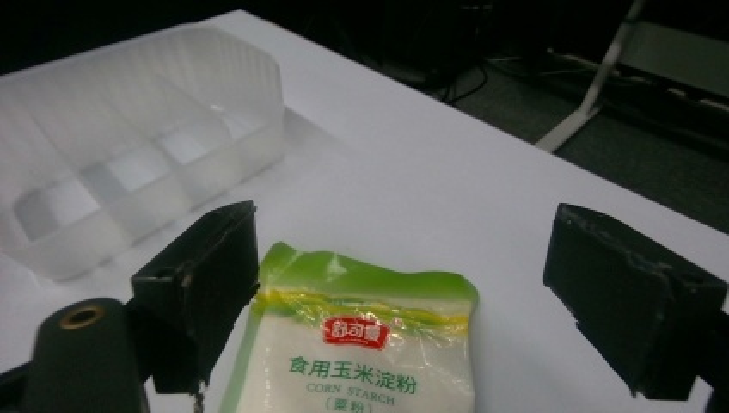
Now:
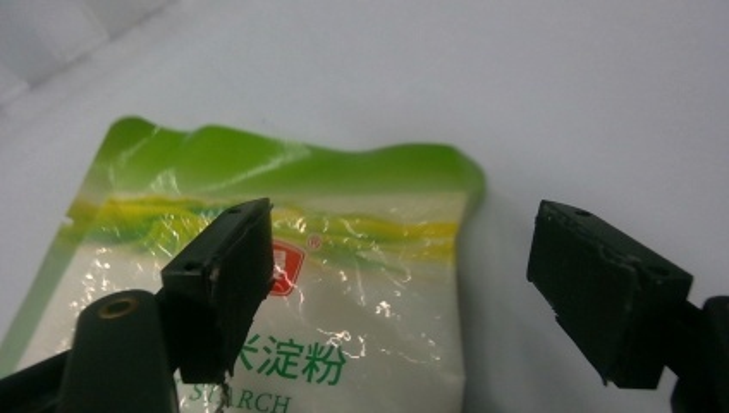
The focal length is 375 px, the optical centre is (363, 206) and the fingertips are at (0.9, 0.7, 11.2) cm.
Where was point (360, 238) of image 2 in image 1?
[419, 321]
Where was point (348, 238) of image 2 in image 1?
[412, 320]
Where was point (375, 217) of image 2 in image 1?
[426, 313]
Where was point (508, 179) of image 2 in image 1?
[492, 298]
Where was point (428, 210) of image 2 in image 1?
[453, 309]
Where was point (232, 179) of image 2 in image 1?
[343, 284]
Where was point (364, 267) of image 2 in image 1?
[422, 336]
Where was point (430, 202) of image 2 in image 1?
[453, 305]
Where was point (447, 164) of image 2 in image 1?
[459, 284]
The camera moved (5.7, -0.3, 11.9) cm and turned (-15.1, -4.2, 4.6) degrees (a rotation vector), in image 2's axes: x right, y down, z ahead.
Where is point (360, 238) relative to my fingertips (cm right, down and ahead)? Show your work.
Match in image 1: (419, 321)
Lens distortion: small
Corrected for the turn = (419, 321) rotated by (15.1, 4.2, -4.6) degrees = (450, 214)
Shift in x = 450 - 360 = 90 px
Pixels from centre = 450 - 363 = 87 px
Depth = (focal length · move right - pixels from centre · move ahead) / shift = (375 · 5.7 - 87 · 11.9) / 90 = (2137.5 - 1035.3) / 90 = 1102.2 / 90 = 12.2 cm
Right of the camera = (x - centre x) · depth / focal length = (360 - 363) · 12.2 / 375 = -0.1 cm
Down from the camera = (y - centre y) · depth / focal length = (238 - 206) · 12.2 / 375 = 1.0 cm
From the fingertips = (right, down, depth) - fingertips = (-0.1, 1.0, 12.2) - (0.9, 0.7, 11.2) = (-1.0, 0.3, 1.0) cm
If I closed now, would that point be between the fingertips? maybe
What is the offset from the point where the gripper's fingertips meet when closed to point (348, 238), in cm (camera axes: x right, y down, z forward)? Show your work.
Match in image 1: (412, 320)
Lens distortion: small
Corrected for the turn = (412, 320) rotated by (15.1, 4.2, -4.6) degrees = (443, 213)
Shift in x = 443 - 348 = 95 px
Pixels from centre = 443 - 363 = 80 px
Depth = (focal length · move right - pixels from centre · move ahead) / shift = (375 · 5.7 - 80 · 11.9) / 95 = (2137.5 - 952) / 95 = 1185.5 / 95 = 12.5 cm
Right of the camera = (x - centre x) · depth / focal length = (348 - 363) · 12.5 / 375 = -0.5 cm
Down from the camera = (y - centre y) · depth / focal length = (238 - 206) · 12.5 / 375 = 1.1 cm
From the fingertips = (right, down, depth) - fingertips = (-0.5, 1.1, 12.5) - (0.9, 0.7, 11.2) = (-1.4, 0.4, 1.3) cm
If I closed now, would that point be between the fingertips? maybe
